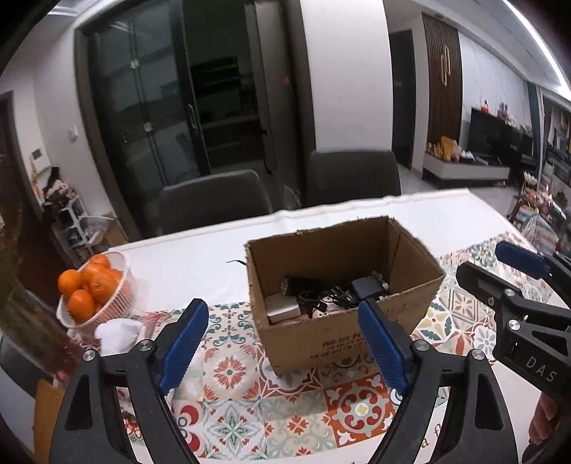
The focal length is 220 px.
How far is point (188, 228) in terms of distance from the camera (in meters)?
0.68

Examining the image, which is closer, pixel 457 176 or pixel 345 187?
pixel 345 187

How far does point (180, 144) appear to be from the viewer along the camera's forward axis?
1.26m

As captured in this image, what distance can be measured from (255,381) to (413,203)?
0.66 metres

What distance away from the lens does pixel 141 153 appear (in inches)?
48.29

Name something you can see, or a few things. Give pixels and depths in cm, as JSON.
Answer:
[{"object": "desk", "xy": [200, 264], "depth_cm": 50.6}, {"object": "cloth", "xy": [228, 375], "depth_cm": 29.3}]

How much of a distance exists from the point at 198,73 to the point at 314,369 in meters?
2.34

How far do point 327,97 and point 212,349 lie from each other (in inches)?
54.58

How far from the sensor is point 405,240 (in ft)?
0.95

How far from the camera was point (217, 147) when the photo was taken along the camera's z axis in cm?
250.4

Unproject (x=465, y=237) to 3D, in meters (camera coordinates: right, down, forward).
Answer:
(0.514, -0.015, 0.460)

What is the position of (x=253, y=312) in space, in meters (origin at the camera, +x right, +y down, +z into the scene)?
(-0.029, 0.070, 0.209)

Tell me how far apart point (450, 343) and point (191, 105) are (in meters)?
1.59

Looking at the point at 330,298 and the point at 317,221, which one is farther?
the point at 317,221

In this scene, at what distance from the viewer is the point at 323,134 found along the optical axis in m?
1.26

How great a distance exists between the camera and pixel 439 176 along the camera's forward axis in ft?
6.53

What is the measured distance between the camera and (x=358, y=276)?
0.39 metres

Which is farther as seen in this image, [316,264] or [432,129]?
[432,129]
